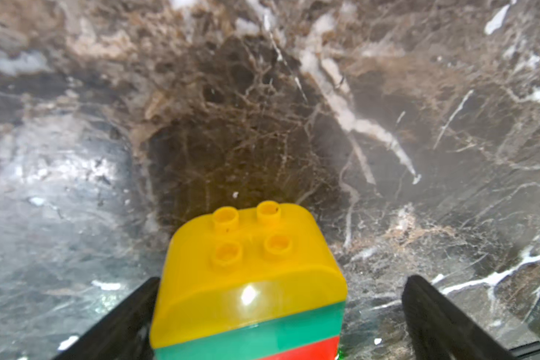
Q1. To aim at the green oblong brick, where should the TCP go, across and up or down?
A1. Translate 2.2 cm to the left and 0.4 cm down.

